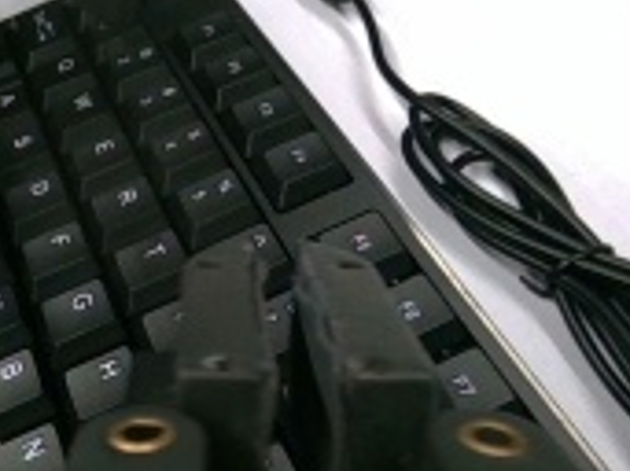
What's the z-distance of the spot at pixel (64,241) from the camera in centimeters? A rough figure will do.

18 cm

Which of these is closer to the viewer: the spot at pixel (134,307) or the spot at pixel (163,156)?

the spot at pixel (134,307)

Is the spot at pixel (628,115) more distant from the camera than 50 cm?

no

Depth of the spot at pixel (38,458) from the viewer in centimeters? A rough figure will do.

15 cm

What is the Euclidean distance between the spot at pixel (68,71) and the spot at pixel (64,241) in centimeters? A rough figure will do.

6 cm

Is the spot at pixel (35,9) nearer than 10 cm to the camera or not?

no

